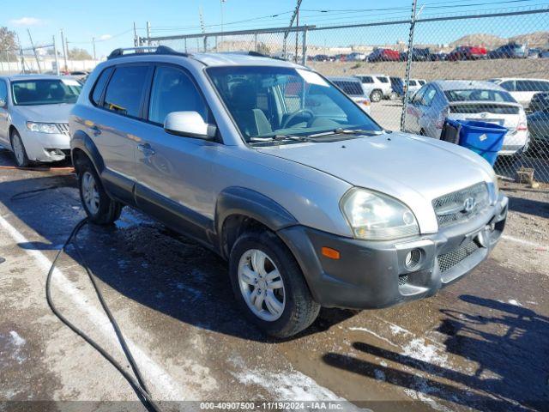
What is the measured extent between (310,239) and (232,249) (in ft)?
2.62

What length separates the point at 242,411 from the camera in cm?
253

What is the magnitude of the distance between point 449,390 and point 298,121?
2.27 m

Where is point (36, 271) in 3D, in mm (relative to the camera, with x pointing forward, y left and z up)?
(4219, 2262, -624)

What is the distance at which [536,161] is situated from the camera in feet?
29.9

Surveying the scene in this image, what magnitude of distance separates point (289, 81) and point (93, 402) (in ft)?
9.73

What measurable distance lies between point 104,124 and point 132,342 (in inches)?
98.3

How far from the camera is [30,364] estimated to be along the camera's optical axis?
2.92 metres

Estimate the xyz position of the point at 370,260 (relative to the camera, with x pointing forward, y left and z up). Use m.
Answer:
(2.52, -0.54, -0.31)

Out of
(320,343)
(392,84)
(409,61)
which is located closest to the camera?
(320,343)

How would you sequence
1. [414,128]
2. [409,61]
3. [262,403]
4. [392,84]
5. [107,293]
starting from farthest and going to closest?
[392,84] > [414,128] > [409,61] > [107,293] > [262,403]

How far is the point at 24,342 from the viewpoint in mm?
3139

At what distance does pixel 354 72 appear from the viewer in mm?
37250

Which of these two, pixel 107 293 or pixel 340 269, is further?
pixel 107 293

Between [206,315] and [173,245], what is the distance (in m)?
1.54

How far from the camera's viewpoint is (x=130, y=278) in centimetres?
405

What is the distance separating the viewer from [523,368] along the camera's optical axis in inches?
113

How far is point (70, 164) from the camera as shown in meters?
8.65

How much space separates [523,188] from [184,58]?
5.90 m

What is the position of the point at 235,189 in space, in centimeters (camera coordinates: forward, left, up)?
(309, 27, 12)

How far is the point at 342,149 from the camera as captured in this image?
3217 millimetres

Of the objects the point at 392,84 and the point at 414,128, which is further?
the point at 392,84

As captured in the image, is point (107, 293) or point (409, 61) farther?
point (409, 61)
